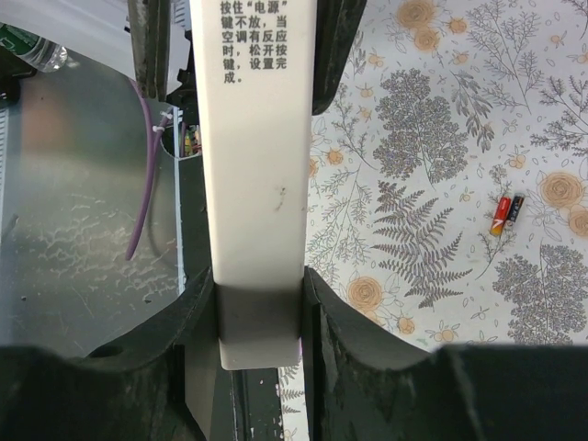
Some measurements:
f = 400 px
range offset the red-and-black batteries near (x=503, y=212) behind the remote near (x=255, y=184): 34.2 centimetres
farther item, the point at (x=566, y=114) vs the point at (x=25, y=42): the point at (x=25, y=42)
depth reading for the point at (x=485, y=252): 45.5 centimetres
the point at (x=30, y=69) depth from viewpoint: 67.0 centimetres
